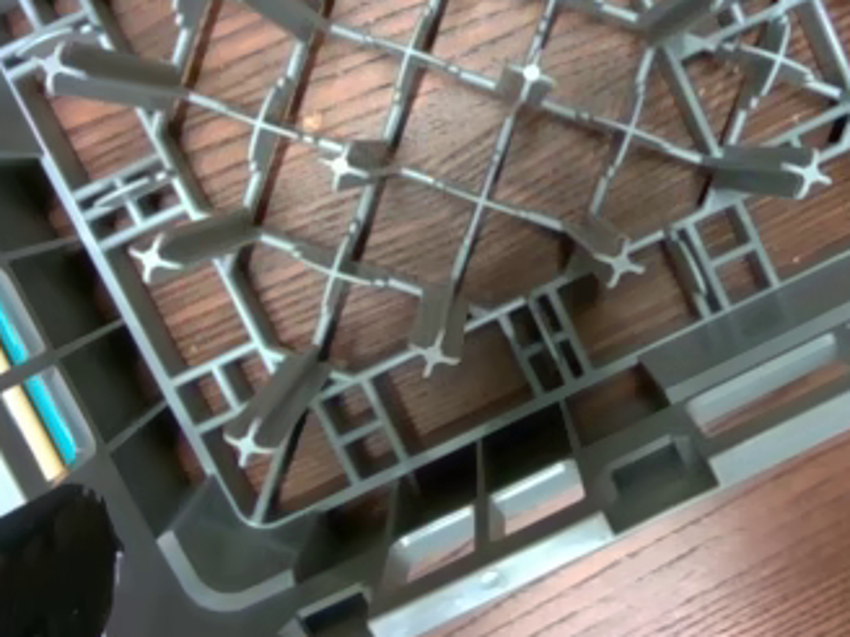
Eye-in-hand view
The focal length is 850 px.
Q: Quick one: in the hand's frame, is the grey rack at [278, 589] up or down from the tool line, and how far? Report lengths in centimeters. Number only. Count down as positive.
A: 12.9
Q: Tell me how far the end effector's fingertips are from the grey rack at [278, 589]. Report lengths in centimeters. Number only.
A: 18.2
